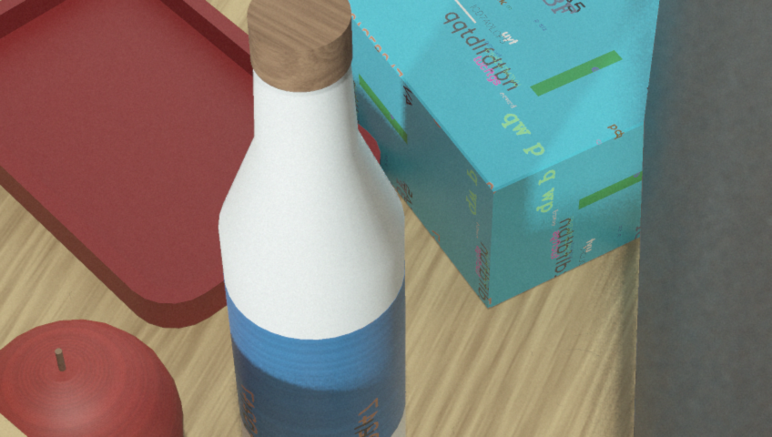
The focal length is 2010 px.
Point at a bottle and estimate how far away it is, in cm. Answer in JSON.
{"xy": [312, 242], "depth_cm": 61.8}
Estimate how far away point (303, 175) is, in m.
0.606
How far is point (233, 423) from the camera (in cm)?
76.3
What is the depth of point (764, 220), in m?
0.300
